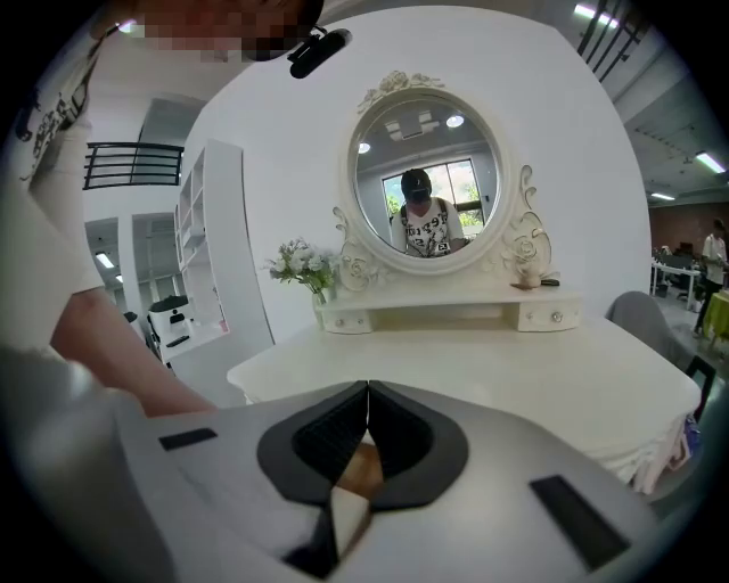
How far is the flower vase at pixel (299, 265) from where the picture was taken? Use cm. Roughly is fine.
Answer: 54 centimetres
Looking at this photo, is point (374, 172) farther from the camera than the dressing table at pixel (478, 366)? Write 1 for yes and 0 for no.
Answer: 1
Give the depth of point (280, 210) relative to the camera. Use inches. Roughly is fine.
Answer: 28 inches
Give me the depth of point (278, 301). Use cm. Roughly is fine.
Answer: 89 centimetres
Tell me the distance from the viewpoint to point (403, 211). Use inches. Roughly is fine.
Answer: 20 inches
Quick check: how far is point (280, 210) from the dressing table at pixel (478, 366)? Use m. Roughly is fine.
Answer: 0.91 metres
